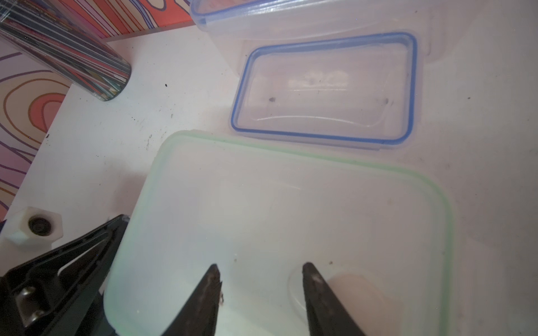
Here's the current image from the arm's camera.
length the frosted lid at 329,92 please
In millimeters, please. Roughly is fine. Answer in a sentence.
The object referred to as the frosted lid at 329,92 is roughly 187 mm long.
